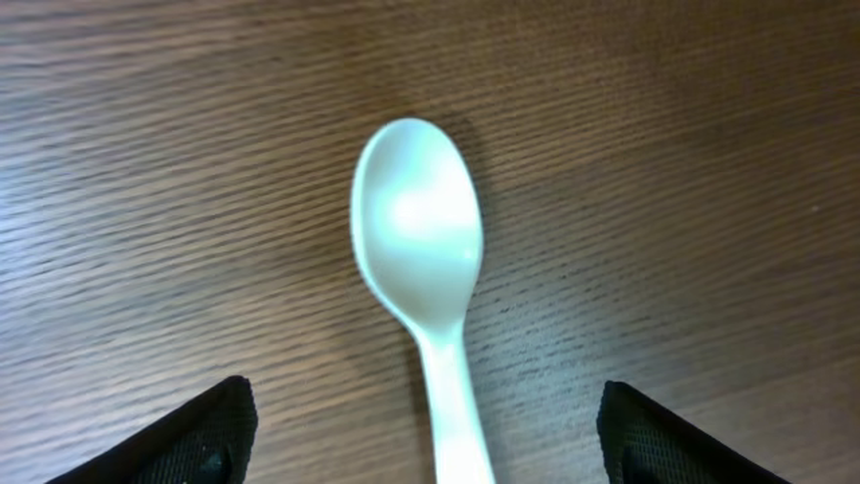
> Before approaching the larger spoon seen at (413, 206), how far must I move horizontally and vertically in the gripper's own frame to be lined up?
left 0.003 meters and up 0.035 meters
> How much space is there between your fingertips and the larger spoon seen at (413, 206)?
0.044 meters
